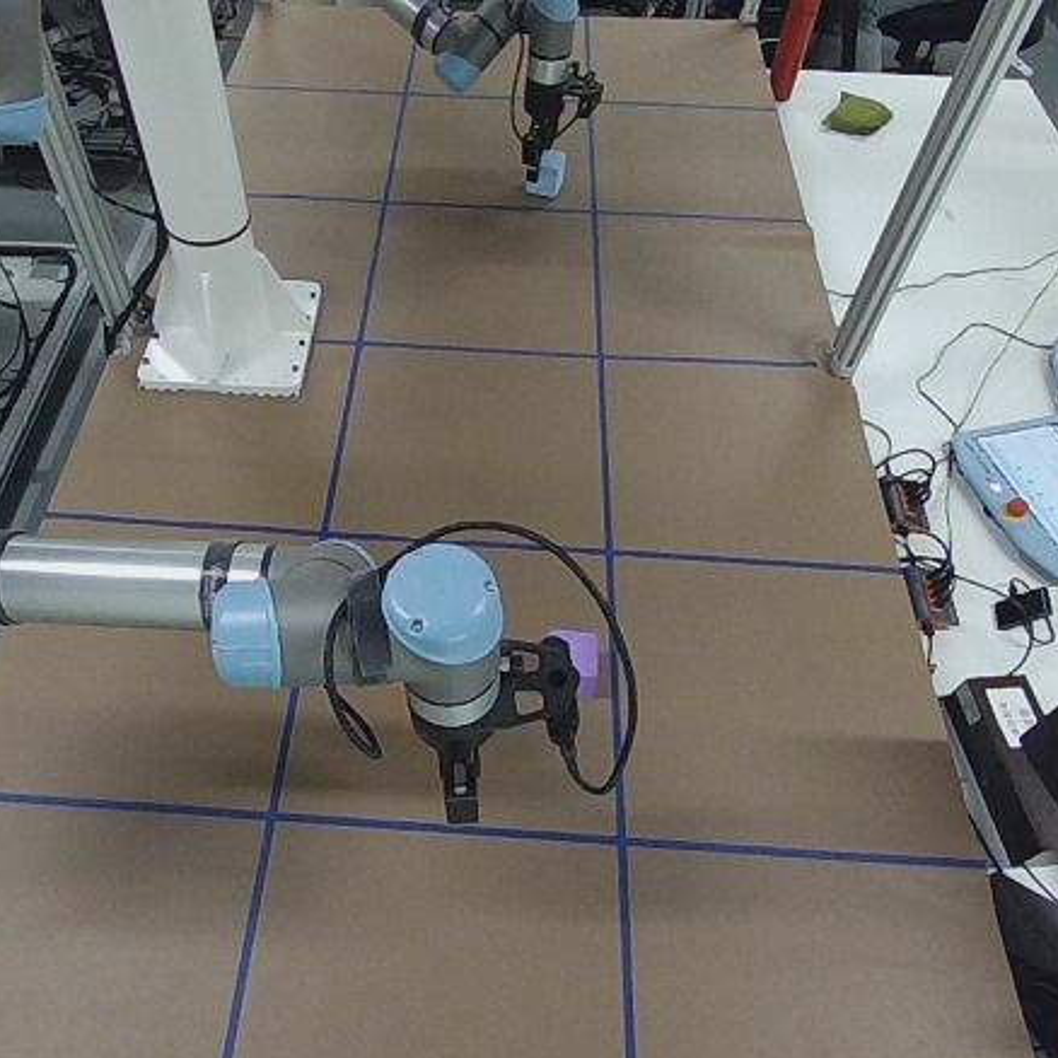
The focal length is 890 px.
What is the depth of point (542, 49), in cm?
150.9
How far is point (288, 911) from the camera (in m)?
0.96
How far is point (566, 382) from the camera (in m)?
1.43
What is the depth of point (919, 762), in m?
1.06
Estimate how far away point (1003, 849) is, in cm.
109.3
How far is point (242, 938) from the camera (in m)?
0.94
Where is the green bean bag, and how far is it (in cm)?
(858, 114), 203.6 cm
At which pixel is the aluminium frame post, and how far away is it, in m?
(996, 42), 1.017 m
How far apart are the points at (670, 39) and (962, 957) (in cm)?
198.9
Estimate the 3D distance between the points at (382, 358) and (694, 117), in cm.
98.3
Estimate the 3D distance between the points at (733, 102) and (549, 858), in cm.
170.7
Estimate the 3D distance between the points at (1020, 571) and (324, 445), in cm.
106.2
